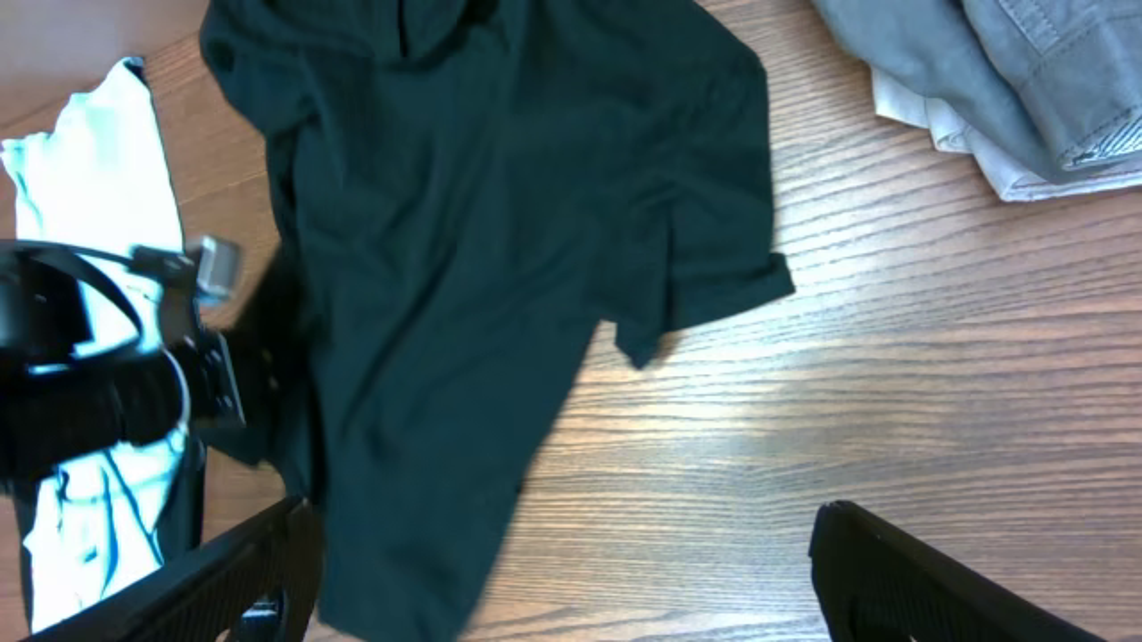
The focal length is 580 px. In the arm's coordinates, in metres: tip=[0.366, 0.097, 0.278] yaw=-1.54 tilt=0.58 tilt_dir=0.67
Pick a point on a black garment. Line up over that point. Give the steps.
Black garment: at (518, 141)
Going straight down, the gripper lands at: (734, 385)
Gap right in the picture ≈ -0.150 m
Gap up in the picture ≈ 0.169 m
Picture right, in the arm's axes = (cos(yaw), sin(yaw)) = (cos(-1.54), sin(-1.54)) = (0.031, -1.000)
Picture up, in the arm's axes = (-sin(yaw), cos(yaw)) = (1.000, 0.031)
Move = gap right · picture right + gap up · picture up = -0.150 · (0.031, -1.000) + 0.169 · (1.000, 0.031) = (0.164, 0.155) m
Goal = tip + move = (0.366, 0.097) + (0.164, 0.155) = (0.530, 0.252) m
Distance to move = √(0.164² + 0.155²) = 0.226 m
Already lined up (within 0.02 m)? 0.226 ≥ 0.02, so no
